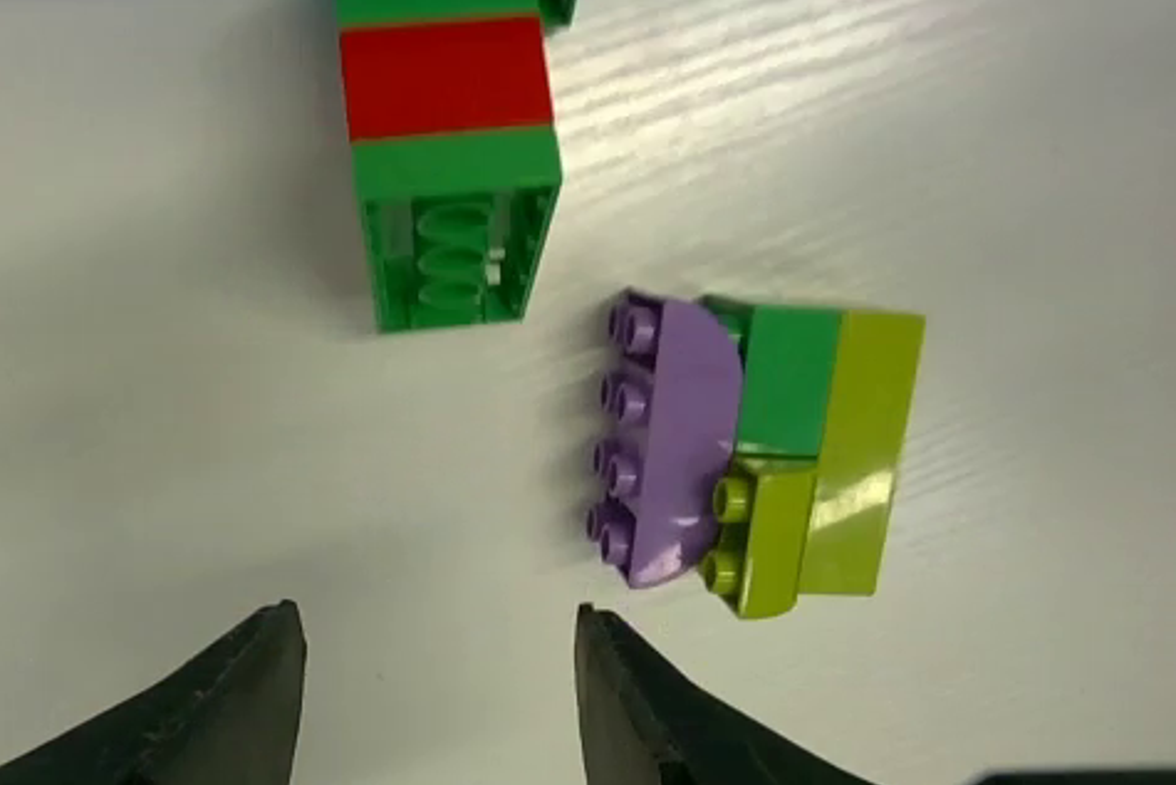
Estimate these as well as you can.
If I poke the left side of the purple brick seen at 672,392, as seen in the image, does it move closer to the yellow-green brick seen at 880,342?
yes

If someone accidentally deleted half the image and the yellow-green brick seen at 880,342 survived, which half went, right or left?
left

